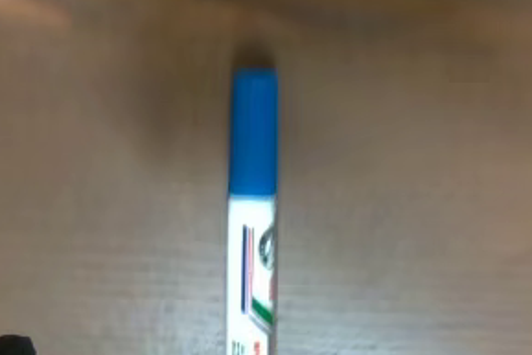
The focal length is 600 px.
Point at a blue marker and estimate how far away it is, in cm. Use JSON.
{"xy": [256, 83], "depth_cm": 18.4}
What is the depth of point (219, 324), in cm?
19.9
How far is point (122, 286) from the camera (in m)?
0.197
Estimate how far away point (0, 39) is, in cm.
19.0
